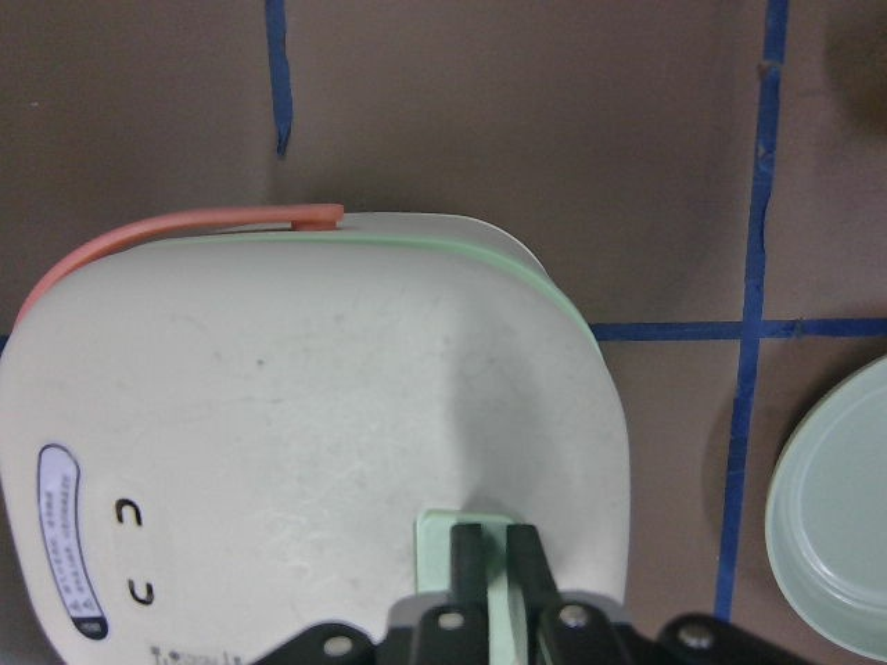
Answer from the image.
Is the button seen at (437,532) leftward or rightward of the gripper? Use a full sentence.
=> Relative to my fingers, the button seen at (437,532) is on my left.
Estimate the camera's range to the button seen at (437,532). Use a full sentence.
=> The estimated depth of the button seen at (437,532) from the camera is 164 millimetres.
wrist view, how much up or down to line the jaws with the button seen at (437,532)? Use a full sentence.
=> Looking through the wrist camera, the vertical separation between the gripper's forward line and the button seen at (437,532) is 7 millimetres up.
